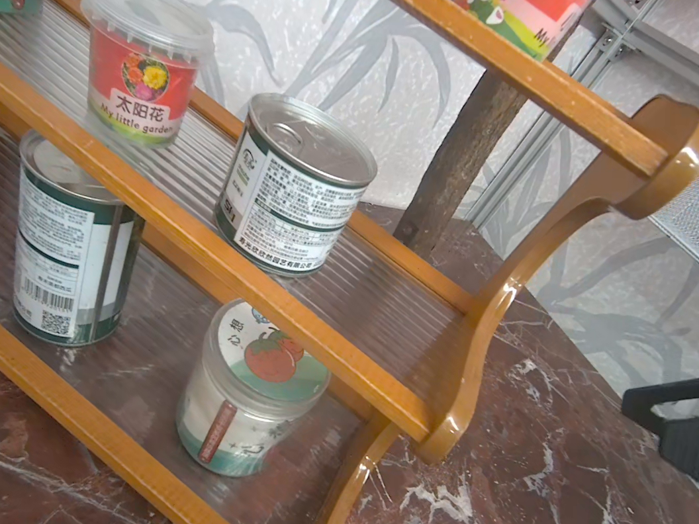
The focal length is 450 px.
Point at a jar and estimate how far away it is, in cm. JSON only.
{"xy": [255, 384], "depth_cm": 26.2}
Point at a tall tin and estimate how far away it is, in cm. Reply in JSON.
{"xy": [79, 237], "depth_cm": 26.1}
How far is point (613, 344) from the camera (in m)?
0.78
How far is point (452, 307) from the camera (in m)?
0.32
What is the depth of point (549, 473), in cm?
49.8
